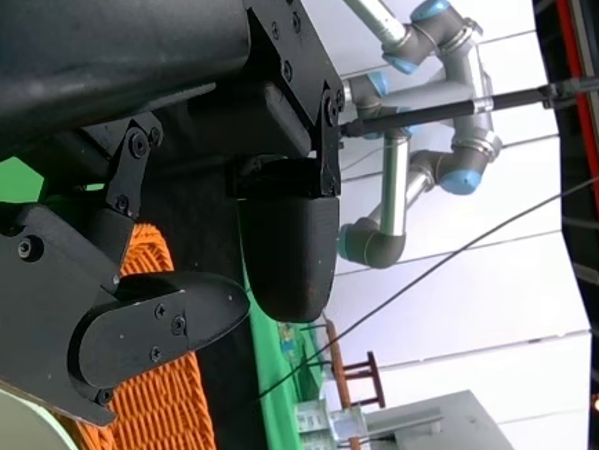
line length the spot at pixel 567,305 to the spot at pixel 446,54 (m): 1.05
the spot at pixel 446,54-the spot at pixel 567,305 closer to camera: spot at pixel 446,54
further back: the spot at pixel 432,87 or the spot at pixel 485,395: spot at pixel 485,395
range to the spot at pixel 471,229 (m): 1.97
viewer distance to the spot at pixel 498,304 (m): 2.05
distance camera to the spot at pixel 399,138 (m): 1.44
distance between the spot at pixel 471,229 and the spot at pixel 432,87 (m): 0.56
